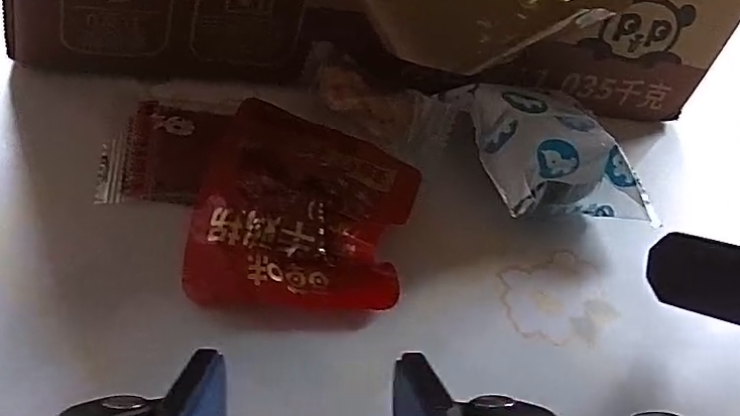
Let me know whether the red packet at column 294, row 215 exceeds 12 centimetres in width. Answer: nope
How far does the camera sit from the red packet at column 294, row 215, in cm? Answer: 22 centimetres
